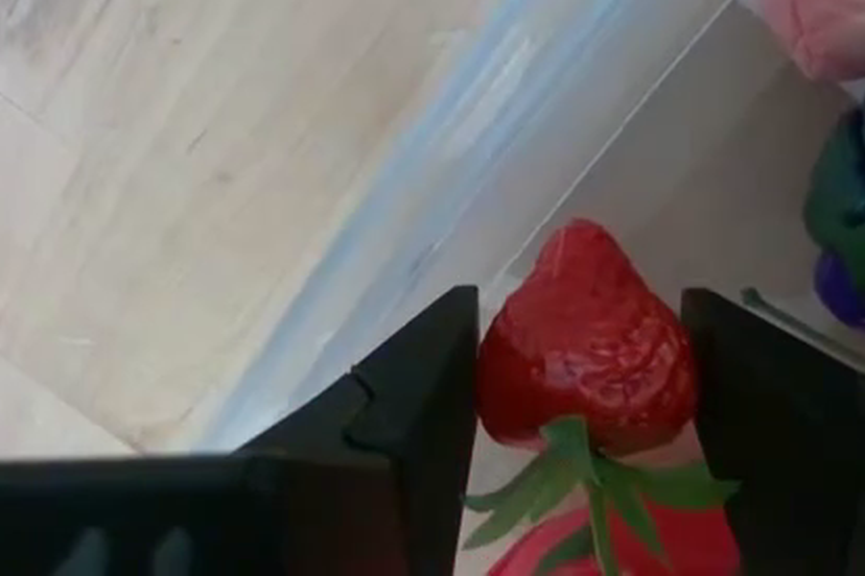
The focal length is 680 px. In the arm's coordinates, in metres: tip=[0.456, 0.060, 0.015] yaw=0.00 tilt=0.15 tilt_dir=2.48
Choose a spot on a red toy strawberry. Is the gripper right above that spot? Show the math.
Red toy strawberry: at (586, 364)
Where the gripper would land: (590, 323)
Error right in the image: about 0.000 m
Error up in the image: about 0.004 m
Image right, in the arm's axes = (cos(yaw), sin(yaw)) = (cos(0.00), sin(0.00)) = (1.000, 0.000)
Image up, in the arm's axes = (-sin(yaw), cos(yaw)) = (0.000, 1.000)
Move = error right * image right + error up * image up = 0.000 * (1.000, 0.000) + 0.004 * (0.000, 1.000) = (0.000, 0.004) m
Target = tip + move = (0.456, 0.060) + (0.000, 0.004) = (0.456, 0.064) m
Distance to move = sqrt(0.000^2 + 0.004^2) = 0.004 m
Lined up (within 0.02 m)? 0.004 < 0.02, so yes
